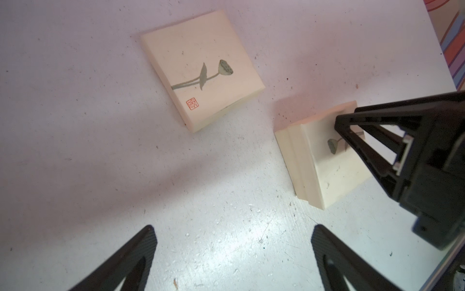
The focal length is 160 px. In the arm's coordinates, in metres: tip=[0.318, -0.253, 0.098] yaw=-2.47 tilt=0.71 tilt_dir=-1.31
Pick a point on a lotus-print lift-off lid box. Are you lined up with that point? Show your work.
Lotus-print lift-off lid box: at (201, 62)
Spot straight below the gripper: (207, 207)
Error right in the image ≈ -0.017 m
Error up in the image ≈ 0.130 m
Image right, in the arm's axes = (cos(yaw), sin(yaw)) = (cos(-2.47), sin(-2.47)) = (-0.783, -0.622)
Image up, in the arm's axes = (-sin(yaw), cos(yaw)) = (0.622, -0.783)
Move = error right × image right + error up × image up = -0.017 × (-0.783, -0.622) + 0.130 × (0.622, -0.783) = (0.094, -0.091) m
Goal = tip + move = (0.318, -0.253) + (0.094, -0.091) = (0.412, -0.344) m
Length of the move = √(0.094² + (-0.091)²) = 0.131 m
Lined up (within 0.02 m)? 0.131 ≥ 0.02, so no
